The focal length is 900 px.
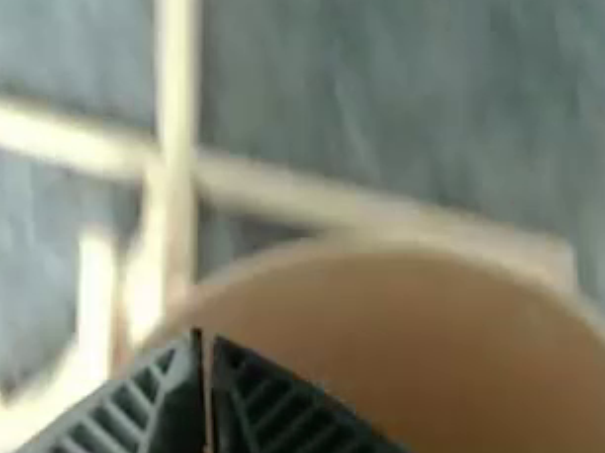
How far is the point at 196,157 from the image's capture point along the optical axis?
0.520 feet

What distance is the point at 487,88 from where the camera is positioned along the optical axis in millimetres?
153

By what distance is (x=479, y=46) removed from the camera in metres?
0.150

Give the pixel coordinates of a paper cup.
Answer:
[451,392]

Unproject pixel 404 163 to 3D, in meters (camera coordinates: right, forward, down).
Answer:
(0.018, 0.160, -0.011)

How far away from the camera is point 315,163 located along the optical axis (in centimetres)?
16.0

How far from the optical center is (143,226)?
0.160 meters

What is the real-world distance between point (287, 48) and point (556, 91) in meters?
0.046

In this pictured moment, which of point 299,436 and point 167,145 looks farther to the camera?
point 167,145

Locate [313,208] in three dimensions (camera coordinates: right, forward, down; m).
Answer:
(0.002, 0.162, -0.003)

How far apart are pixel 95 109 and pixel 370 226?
53mm

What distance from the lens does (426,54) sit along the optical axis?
0.495 feet

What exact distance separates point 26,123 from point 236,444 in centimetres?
7.3

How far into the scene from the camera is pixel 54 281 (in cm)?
16.6

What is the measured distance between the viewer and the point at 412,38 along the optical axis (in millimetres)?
150

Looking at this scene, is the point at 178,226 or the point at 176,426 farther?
the point at 178,226

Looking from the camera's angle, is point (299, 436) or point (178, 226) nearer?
point (299, 436)

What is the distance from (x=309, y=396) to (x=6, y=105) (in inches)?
3.11
